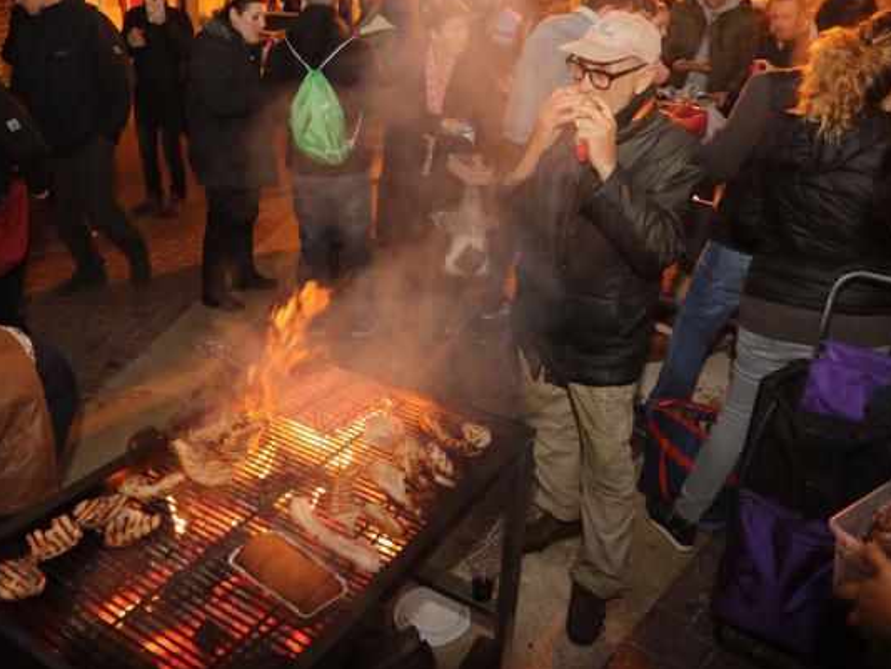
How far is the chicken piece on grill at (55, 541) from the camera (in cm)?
220.1
